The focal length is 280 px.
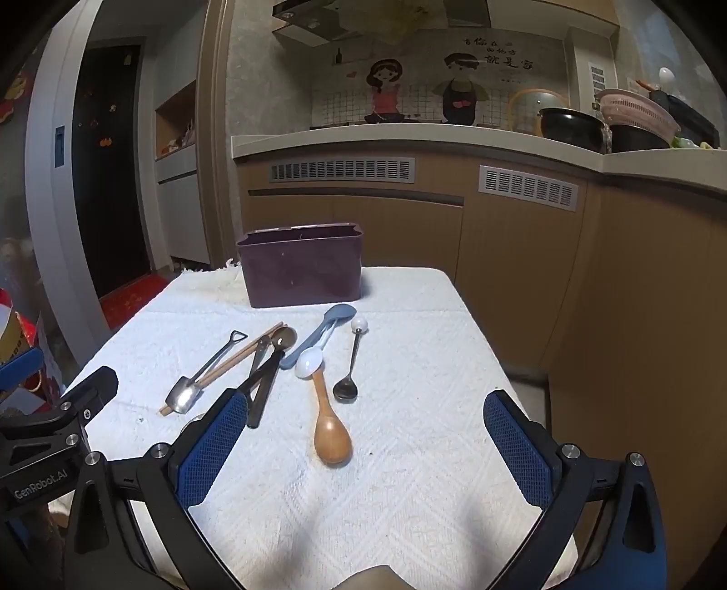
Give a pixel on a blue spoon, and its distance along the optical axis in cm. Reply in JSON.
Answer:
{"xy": [318, 336], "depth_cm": 35.6}

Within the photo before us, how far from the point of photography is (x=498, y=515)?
5.87 inches

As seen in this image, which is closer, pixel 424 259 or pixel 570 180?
pixel 570 180

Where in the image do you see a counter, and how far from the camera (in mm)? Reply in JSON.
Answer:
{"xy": [409, 132], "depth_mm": 682}

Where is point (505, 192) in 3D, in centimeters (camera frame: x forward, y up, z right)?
(66.5, 32.5, 39.5)

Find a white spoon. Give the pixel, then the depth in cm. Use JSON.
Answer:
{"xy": [310, 361], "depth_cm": 30.3}

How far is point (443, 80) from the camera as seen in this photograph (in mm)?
979

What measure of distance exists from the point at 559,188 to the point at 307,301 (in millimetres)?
719

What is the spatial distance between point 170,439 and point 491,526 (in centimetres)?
28.7

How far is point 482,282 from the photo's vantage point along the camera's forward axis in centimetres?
81.6

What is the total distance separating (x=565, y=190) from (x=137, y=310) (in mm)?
2272

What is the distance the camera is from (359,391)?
276 millimetres

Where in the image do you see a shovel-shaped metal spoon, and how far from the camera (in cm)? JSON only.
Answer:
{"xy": [191, 388], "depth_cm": 25.3}

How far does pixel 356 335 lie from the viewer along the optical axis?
1.158ft

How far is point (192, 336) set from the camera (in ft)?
1.151

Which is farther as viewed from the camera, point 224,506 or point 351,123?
point 351,123

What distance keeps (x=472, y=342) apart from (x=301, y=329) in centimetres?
22.7

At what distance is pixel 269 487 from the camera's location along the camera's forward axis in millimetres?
176

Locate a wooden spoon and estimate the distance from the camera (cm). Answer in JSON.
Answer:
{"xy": [329, 427], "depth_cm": 21.9}

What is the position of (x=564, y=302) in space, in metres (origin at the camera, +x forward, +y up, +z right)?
(0.710, 0.017, 0.620)

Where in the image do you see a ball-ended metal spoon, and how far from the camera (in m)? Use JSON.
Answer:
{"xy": [352, 363], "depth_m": 0.311}

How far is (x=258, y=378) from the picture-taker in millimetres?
284

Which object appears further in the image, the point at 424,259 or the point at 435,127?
the point at 424,259
